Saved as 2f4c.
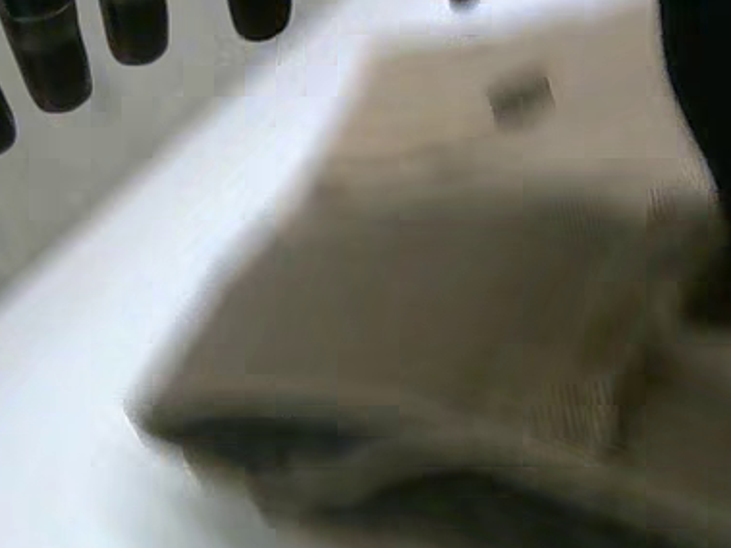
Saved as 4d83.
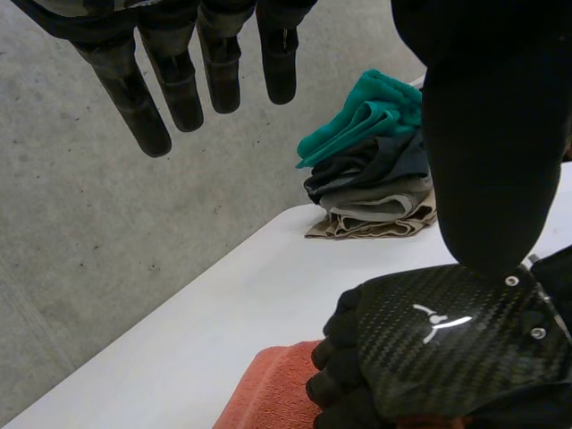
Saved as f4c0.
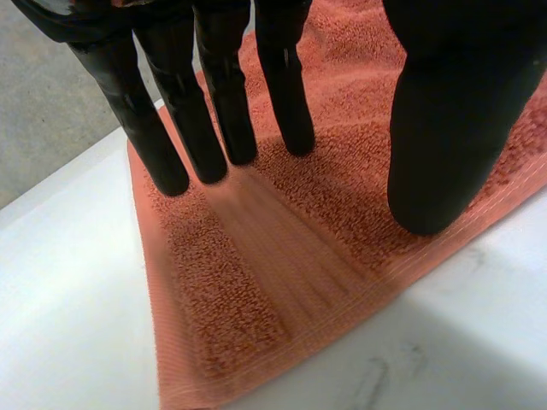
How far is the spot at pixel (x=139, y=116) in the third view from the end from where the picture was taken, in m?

0.646 m

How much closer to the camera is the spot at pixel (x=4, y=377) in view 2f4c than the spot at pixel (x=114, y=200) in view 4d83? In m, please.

0.250 m

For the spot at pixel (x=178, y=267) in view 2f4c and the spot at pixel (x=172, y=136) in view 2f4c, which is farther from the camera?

The spot at pixel (x=172, y=136) in view 2f4c

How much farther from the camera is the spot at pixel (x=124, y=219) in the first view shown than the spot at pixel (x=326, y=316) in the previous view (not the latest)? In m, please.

0.104 m

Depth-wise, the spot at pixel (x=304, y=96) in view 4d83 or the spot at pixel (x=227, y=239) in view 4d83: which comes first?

The spot at pixel (x=227, y=239) in view 4d83

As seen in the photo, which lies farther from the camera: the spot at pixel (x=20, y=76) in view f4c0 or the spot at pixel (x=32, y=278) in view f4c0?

The spot at pixel (x=20, y=76) in view f4c0

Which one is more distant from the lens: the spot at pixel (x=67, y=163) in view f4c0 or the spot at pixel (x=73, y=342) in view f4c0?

The spot at pixel (x=67, y=163) in view f4c0

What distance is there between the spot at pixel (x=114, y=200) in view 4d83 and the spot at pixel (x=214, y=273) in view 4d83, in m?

0.254 m

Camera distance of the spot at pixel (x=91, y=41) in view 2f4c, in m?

0.611 m

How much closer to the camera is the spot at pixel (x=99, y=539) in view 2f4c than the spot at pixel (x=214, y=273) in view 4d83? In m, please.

0.526 m

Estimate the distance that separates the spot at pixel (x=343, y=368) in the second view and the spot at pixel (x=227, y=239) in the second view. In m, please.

0.701 m

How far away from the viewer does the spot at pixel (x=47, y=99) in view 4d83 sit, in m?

0.609 m

